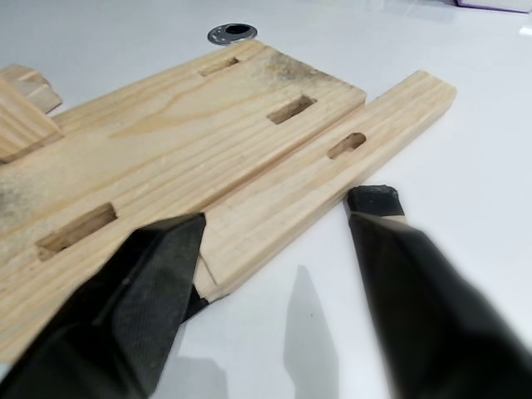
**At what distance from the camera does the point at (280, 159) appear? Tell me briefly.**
It's roughly 15.0 cm from the lens.

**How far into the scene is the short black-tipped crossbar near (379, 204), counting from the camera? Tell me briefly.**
Around 13.9 cm.

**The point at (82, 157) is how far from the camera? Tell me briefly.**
I'd estimate 15.1 cm.

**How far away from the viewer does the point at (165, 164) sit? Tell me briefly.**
About 14.6 cm from the camera.

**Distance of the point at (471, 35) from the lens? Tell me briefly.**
It's about 29.3 cm away.

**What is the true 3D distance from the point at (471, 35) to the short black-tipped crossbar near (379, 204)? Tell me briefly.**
I'd say 30.9 cm.

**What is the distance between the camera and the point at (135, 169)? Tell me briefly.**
Around 14.4 cm.

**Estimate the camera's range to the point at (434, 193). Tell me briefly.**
Depth: 15.7 cm.

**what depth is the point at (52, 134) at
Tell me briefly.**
I'd say 15.9 cm.

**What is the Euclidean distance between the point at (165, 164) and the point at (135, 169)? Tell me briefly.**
Estimated: 1.7 cm.

